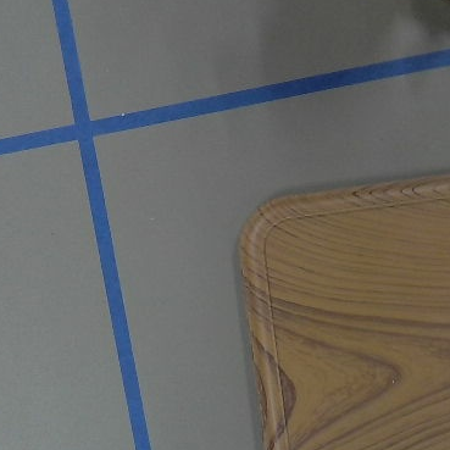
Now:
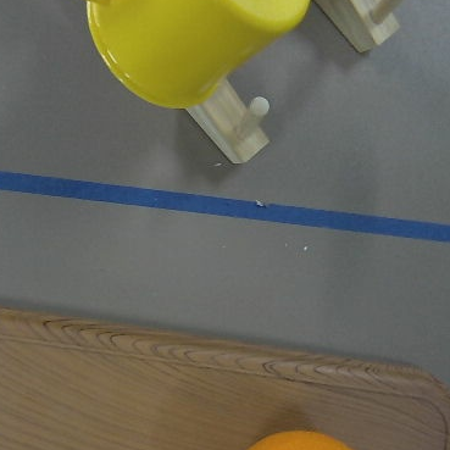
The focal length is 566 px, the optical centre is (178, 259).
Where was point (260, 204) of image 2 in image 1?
out of view
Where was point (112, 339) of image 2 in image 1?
[414, 190]
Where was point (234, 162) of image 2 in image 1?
out of view
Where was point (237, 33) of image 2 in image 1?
out of view
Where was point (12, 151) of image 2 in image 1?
[279, 64]
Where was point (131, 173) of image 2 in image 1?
[382, 50]
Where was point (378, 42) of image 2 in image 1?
out of view
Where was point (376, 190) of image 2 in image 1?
out of view
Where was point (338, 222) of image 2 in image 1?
out of view
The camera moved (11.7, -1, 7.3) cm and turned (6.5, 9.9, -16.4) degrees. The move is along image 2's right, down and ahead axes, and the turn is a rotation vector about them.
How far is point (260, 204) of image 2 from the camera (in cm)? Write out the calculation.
Match in image 1: out of view, so can't triangulate
Estimated depth: about 31.6 cm
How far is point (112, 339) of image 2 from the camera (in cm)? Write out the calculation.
Match in image 1: (414, 190)
Lens distortion: small
Without the rotation = (414, 190) rotated by (-6.5, -9.9, 16.4) degrees = (307, 308)
Shift in x = 307 - 112 = 195 px
Pixels from centre = 307 - 178 = 129 px
Depth = (focal length * move right - pixels from centre * move ahead) / shift = (566 * 11.7 - 129 * 7.3) / 195 = (6622.2 - 941.7) / 195 = 5680.5 / 195 = 29.1 cm
